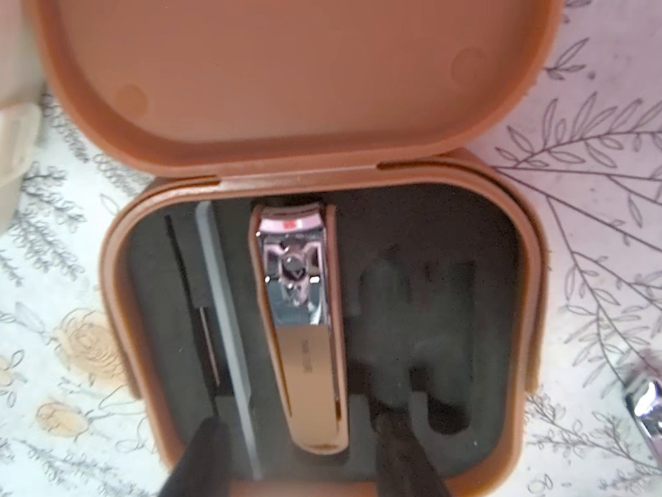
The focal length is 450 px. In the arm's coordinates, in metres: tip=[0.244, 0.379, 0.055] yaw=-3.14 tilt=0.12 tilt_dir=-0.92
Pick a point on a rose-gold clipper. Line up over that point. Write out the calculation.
Rose-gold clipper: at (300, 326)
Where the gripper would land: (310, 368)
Error right in the image ~ -0.002 m
Error up in the image ~ 0.013 m
Image right, in the arm's axes = (cos(yaw), sin(yaw)) = (cos(-3.14), sin(-3.14)) = (-1.000, -0.002)
Image up, in the arm's axes = (-sin(yaw), cos(yaw)) = (0.002, -1.000)
Move = error right * image right + error up * image up = -0.002 * (-1.000, -0.002) + 0.013 * (0.002, -1.000) = (0.002, -0.013) m
New position = tip + move = (0.244, 0.379) + (0.002, -0.013) = (0.246, 0.366) m
Length of the move = sqrt(0.002**2 + (-0.013)**2) = 0.013 m
Lined up to begin with (within 0.02 m)? 0.013 < 0.02, so yes
